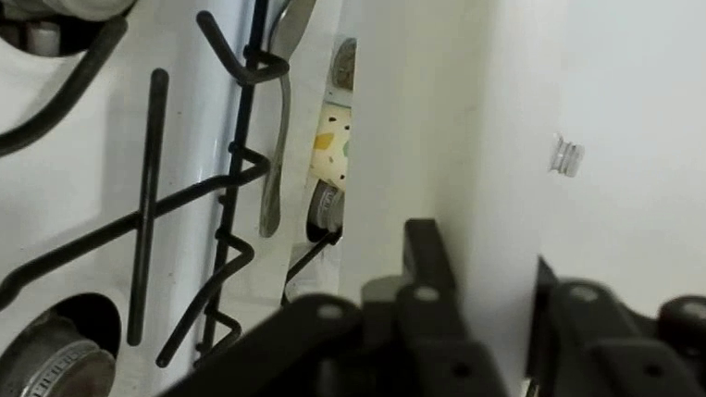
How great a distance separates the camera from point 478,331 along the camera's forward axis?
14.0 cm

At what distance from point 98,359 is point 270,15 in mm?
206

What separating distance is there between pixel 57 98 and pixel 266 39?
168 mm

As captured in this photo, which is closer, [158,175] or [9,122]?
[9,122]

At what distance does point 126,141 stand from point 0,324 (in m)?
0.10

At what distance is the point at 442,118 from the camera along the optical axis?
153 mm

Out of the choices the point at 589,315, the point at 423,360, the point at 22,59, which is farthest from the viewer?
the point at 22,59

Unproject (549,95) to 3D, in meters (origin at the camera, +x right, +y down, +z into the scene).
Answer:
(0.037, -0.020, 0.130)

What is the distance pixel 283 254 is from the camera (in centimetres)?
50.6

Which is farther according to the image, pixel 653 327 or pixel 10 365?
pixel 10 365

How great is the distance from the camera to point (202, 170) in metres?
0.39

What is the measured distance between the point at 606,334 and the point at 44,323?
29.2cm

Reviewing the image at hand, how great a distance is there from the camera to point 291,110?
0.43 meters

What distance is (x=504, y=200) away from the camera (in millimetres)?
135

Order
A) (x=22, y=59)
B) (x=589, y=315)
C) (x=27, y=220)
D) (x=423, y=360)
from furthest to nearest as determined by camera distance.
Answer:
(x=27, y=220) > (x=22, y=59) > (x=589, y=315) > (x=423, y=360)

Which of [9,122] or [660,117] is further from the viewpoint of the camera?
[660,117]

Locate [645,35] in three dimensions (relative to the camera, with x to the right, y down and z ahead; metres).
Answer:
(0.268, -0.150, 0.629)

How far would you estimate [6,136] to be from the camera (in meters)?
0.21

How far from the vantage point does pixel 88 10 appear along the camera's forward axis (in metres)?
0.26

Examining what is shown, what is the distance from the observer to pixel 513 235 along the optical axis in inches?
5.35

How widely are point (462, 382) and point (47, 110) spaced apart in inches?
6.99

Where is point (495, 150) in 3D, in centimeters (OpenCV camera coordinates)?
(2.8, -0.9, 13.3)

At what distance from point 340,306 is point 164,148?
263mm
